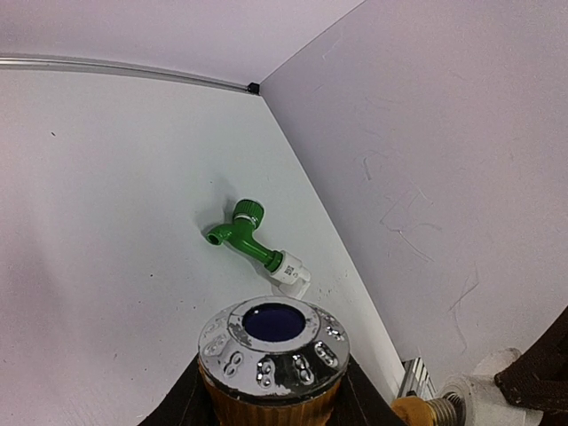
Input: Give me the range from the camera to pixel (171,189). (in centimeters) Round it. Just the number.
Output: 35
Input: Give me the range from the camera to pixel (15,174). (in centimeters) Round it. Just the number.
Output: 20
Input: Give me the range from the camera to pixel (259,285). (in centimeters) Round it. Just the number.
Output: 38
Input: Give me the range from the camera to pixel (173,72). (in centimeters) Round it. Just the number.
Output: 48
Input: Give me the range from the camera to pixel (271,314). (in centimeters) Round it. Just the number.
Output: 7
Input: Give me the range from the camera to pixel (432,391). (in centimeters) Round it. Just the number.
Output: 57
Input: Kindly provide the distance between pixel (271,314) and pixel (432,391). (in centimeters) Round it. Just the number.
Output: 75
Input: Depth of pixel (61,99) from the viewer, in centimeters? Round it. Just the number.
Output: 27
